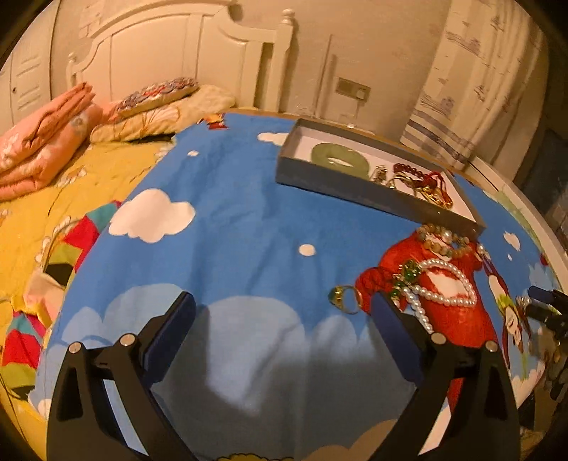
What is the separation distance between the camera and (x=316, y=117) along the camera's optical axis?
1.006 m

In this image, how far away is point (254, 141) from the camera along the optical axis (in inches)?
11.40

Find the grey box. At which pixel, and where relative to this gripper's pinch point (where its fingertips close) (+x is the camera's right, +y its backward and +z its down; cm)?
(355,188), offset (7.3, -7.9, -8.0)

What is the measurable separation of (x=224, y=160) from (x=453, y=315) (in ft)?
0.927

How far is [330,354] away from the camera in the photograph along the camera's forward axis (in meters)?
0.111

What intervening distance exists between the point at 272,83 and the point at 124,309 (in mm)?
1067

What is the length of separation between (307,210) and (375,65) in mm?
1078

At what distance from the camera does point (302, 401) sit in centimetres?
8.9

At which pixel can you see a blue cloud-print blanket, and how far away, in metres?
(231, 227), 0.169 metres

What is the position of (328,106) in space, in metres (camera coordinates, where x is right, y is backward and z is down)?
(0.233, -0.964, -0.646)

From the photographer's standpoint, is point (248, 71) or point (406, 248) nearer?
point (406, 248)

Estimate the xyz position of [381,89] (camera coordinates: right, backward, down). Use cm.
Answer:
(50.4, -85.7, -73.2)

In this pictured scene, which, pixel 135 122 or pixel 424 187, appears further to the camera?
pixel 135 122

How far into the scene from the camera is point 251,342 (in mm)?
110

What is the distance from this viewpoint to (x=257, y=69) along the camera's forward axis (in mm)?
811

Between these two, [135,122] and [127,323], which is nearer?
[127,323]

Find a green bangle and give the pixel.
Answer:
(339, 159)

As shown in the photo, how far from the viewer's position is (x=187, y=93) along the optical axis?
703mm

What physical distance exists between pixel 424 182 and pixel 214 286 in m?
0.303

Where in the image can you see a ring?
(346,300)

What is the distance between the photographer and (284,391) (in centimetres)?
9.2
